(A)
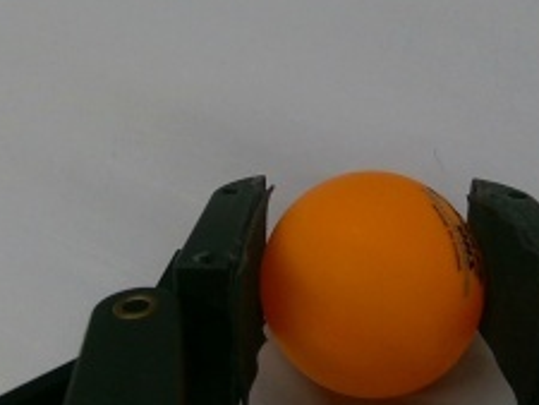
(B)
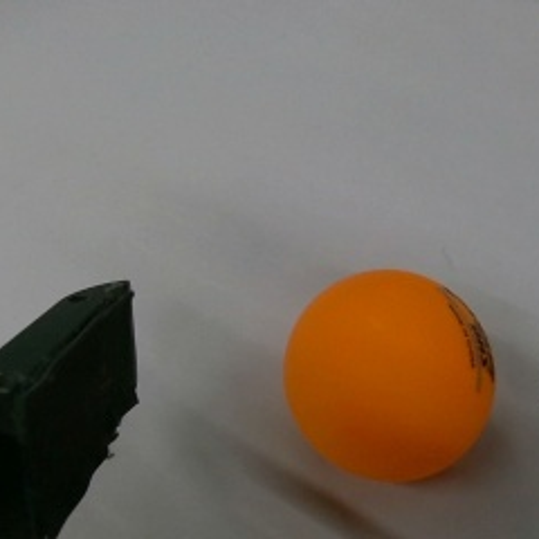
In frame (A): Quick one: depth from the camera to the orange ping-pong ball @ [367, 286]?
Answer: 7.1 centimeters.
